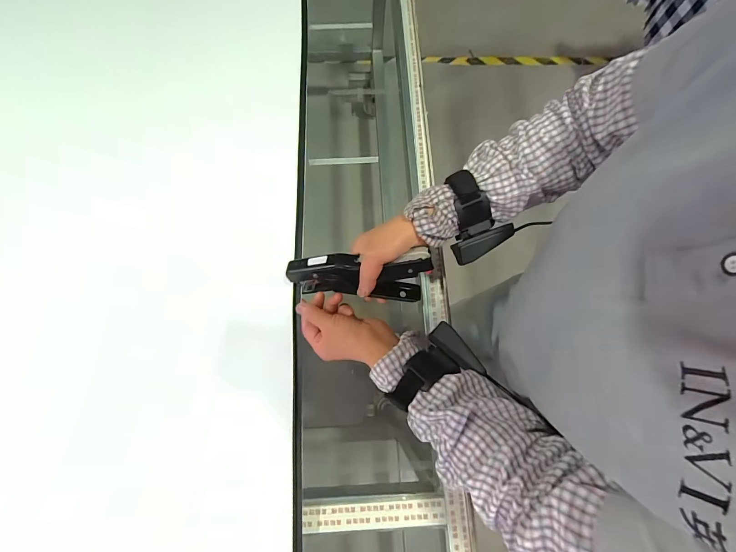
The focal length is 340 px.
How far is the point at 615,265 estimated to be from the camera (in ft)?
0.71

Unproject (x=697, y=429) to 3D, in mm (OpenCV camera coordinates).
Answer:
(151, 70, 154)

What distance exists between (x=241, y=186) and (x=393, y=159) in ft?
2.02

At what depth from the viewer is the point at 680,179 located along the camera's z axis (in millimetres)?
195

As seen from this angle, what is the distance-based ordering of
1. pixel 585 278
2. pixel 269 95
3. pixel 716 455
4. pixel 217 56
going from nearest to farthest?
pixel 716 455
pixel 585 278
pixel 217 56
pixel 269 95

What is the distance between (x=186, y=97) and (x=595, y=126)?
4.584 feet

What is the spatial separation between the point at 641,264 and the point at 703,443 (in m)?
0.10

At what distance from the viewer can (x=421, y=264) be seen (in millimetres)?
384

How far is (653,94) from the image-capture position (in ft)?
0.83

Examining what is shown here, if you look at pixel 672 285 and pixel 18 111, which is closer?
pixel 672 285

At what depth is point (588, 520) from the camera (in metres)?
0.22

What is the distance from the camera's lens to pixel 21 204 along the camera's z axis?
121.3 cm

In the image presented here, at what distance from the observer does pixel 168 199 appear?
52.62 inches

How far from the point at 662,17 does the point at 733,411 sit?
147.3cm

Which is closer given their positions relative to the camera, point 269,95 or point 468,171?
point 468,171

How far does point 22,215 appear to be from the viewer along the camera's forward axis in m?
1.23

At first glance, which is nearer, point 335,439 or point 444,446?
point 444,446

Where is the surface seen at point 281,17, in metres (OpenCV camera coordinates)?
(-0.280, -0.839, 1.092)

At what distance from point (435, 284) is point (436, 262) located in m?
0.03

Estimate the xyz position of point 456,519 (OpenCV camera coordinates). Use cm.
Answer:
(10.6, 29.0, 40.0)

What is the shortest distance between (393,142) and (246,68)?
23.92 inches

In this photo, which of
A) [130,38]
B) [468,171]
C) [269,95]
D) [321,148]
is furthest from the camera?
[321,148]

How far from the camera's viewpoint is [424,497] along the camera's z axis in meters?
0.40
